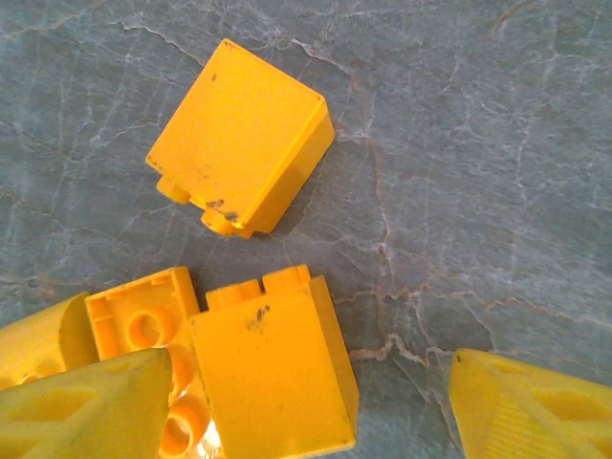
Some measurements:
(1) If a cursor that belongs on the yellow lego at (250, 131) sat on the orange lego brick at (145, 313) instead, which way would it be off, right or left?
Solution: left
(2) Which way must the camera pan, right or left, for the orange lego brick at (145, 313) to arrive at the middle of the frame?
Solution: left
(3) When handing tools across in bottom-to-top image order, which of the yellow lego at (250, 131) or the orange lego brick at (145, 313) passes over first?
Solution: the orange lego brick
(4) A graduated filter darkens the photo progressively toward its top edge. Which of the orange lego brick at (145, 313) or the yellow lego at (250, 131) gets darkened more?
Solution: the yellow lego
